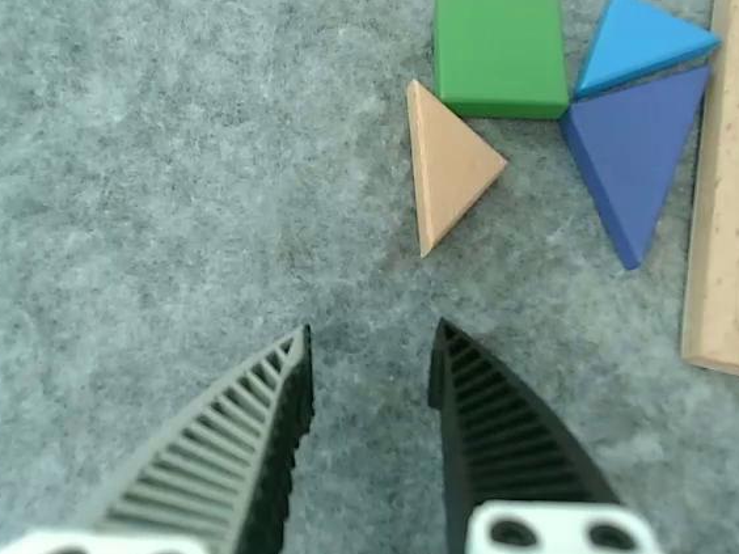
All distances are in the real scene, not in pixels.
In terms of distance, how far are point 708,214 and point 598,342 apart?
47 mm

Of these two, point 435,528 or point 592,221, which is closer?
point 435,528

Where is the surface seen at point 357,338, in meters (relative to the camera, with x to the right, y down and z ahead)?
(-0.003, 0.016, 0.150)

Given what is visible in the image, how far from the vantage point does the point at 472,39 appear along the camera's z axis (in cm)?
16.1

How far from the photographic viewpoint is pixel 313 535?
0.139m

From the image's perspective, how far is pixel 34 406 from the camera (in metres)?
0.139

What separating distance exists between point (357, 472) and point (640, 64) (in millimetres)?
134

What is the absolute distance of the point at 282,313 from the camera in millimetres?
150

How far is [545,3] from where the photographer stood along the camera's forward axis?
6.52 inches

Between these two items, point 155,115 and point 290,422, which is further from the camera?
point 155,115

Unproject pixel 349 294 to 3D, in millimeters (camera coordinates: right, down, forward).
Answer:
(-5, 4, 152)

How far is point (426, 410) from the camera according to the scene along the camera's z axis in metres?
0.148

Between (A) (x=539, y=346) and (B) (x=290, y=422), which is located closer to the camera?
(B) (x=290, y=422)

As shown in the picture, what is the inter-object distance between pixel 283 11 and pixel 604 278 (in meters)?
0.117

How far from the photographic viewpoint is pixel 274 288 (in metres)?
0.151

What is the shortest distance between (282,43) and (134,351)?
0.092m

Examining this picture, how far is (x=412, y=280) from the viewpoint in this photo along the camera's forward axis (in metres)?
0.154

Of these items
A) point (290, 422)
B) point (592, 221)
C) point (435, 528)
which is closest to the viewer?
point (290, 422)

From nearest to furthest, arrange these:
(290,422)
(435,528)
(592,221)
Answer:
(290,422) → (435,528) → (592,221)

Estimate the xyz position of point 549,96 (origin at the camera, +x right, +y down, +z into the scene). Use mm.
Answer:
(48, -49, 158)

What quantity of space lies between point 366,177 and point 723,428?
4.52 inches

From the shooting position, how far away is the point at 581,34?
177mm

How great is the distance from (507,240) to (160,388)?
96mm
